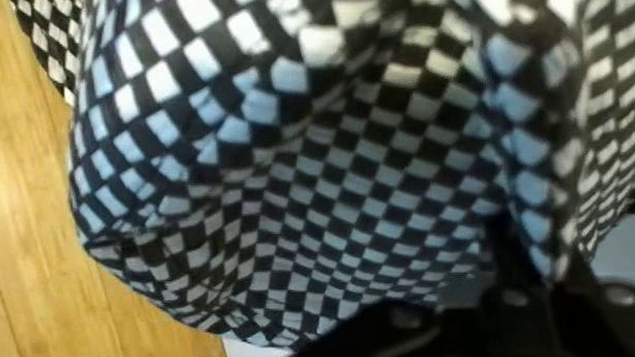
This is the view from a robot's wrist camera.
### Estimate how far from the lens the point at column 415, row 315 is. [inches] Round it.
Maybe 5 inches.

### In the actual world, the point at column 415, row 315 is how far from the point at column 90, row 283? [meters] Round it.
Close to 1.22 meters.

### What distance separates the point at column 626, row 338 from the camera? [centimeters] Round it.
Roughly 11 centimeters from the viewpoint.

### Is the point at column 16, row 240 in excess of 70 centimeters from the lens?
yes

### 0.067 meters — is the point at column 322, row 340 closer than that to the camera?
no

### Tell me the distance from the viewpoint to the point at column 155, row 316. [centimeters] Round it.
Close to 130 centimeters.

